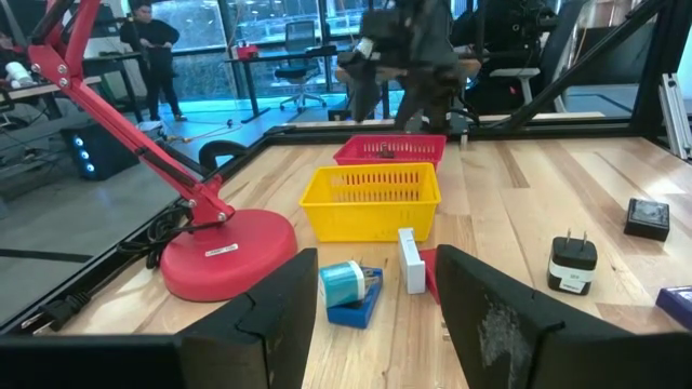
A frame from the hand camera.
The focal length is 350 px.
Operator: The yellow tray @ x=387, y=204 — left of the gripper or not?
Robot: no
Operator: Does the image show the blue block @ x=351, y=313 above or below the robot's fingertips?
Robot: below
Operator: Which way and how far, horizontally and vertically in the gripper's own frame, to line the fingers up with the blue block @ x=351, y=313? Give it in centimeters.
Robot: left by 0.8 centimeters, down by 13.4 centimeters
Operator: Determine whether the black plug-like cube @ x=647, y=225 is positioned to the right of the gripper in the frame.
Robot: yes
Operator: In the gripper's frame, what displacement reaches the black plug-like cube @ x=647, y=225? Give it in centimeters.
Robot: right by 29.7 centimeters, down by 9.3 centimeters, forward by 23.0 centimeters
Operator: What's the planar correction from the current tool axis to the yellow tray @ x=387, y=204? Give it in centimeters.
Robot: right by 2.9 centimeters, down by 7.4 centimeters
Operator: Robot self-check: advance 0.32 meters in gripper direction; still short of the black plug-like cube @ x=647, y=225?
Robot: no
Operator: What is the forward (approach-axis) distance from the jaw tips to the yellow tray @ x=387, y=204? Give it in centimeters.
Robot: 23.9 centimeters
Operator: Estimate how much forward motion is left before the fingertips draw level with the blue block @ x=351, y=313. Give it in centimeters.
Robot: 14.3 centimeters
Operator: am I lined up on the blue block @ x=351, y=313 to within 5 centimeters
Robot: no
